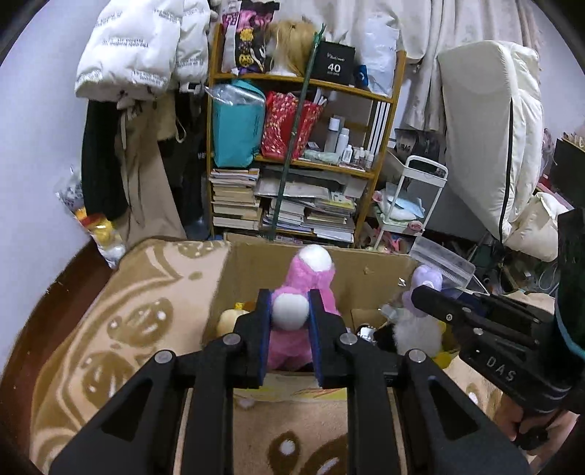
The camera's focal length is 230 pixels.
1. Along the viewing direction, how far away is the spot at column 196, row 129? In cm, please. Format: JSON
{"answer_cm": 85.2}
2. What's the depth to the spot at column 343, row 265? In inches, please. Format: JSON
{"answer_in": 10.5}
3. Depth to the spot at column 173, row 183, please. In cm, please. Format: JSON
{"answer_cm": 87.2}
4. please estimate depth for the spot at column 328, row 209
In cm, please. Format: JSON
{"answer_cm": 97.0}
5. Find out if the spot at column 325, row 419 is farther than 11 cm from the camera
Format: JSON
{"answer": true}
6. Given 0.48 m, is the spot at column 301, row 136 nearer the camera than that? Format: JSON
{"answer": false}
